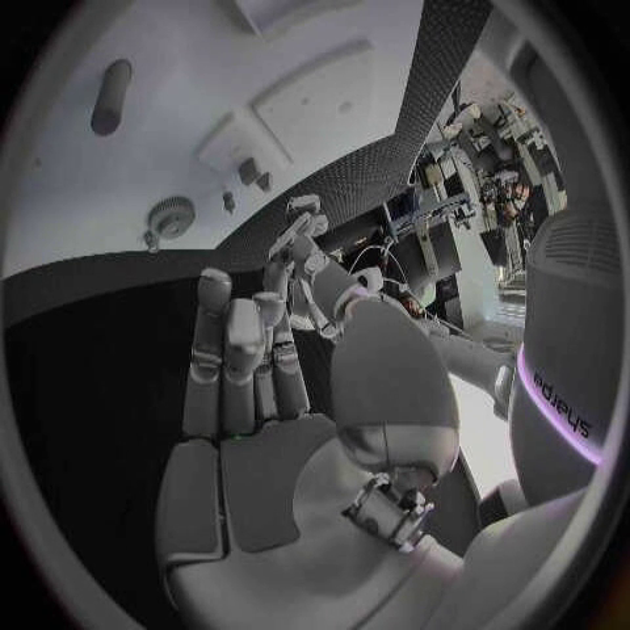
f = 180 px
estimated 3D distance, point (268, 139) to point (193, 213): 12 centimetres.
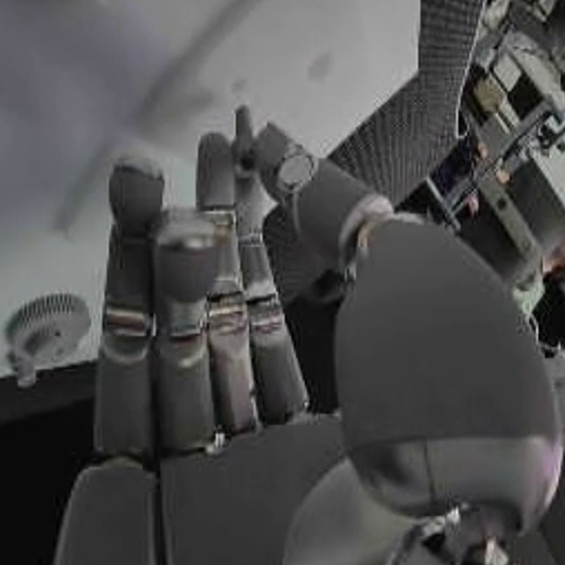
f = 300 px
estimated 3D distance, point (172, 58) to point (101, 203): 7 centimetres.
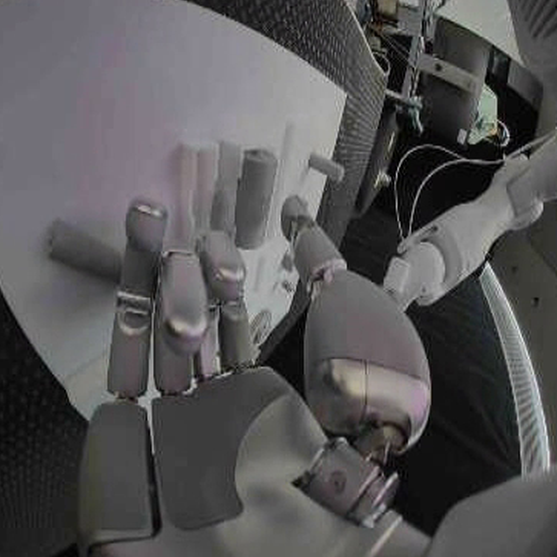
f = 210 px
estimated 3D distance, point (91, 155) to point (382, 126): 143 centimetres.
